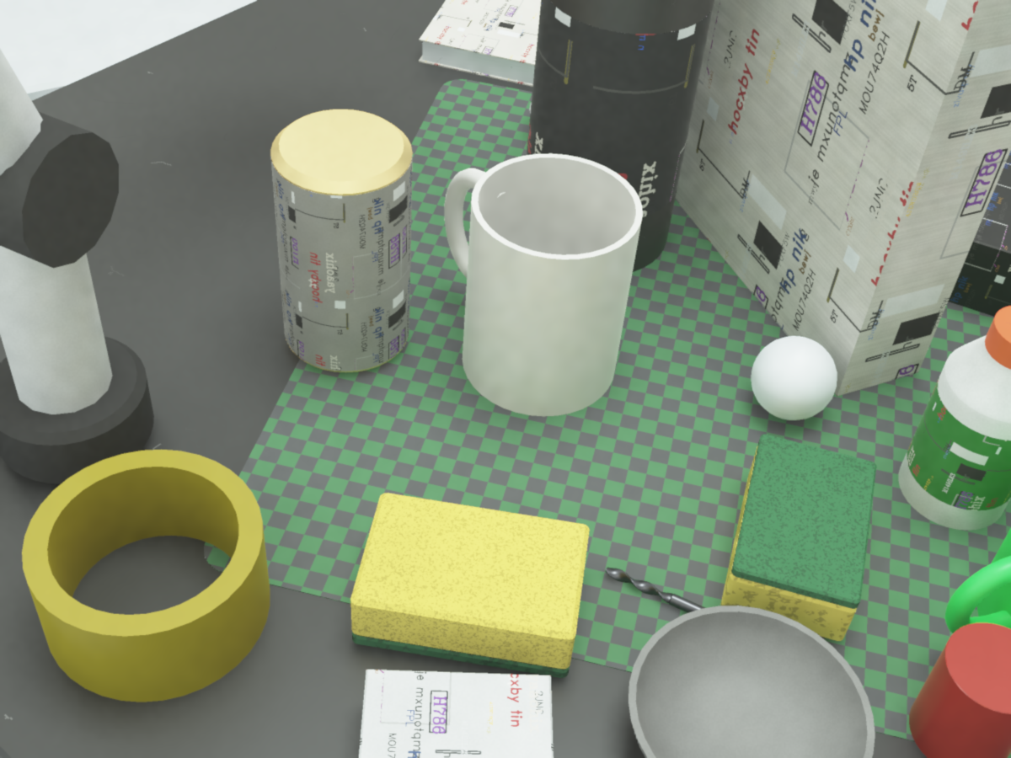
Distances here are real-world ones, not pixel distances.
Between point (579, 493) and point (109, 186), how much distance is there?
10.08 inches

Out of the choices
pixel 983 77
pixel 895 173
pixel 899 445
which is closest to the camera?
pixel 983 77

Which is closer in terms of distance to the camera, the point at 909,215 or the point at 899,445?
the point at 909,215

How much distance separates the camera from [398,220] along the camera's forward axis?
1.995 ft

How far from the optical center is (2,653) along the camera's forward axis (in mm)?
535

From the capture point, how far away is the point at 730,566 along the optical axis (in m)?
0.578

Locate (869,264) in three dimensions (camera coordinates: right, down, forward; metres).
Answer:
(0.177, -0.055, 0.622)

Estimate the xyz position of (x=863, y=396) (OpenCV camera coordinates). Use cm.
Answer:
(18.9, 0.9, 67.7)

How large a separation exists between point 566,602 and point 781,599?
0.097 meters

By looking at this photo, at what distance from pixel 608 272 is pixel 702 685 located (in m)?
0.190

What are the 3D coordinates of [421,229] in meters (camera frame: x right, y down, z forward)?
(-0.049, -0.088, 0.752)

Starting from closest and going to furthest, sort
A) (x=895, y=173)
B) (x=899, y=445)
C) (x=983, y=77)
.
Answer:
1. (x=983, y=77)
2. (x=895, y=173)
3. (x=899, y=445)

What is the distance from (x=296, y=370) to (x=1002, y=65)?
0.365 metres

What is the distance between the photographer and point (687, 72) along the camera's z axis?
65.3 cm

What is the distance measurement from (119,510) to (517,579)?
0.584 feet

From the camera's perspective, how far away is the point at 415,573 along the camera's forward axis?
539 millimetres

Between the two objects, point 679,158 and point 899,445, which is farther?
point 679,158

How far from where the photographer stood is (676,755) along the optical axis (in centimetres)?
51.6

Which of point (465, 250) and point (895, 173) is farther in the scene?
point (465, 250)

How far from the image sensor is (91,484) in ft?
1.772

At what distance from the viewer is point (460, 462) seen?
62.6 cm

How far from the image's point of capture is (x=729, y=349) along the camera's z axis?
0.696 m

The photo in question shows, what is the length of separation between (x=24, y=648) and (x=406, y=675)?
166 mm
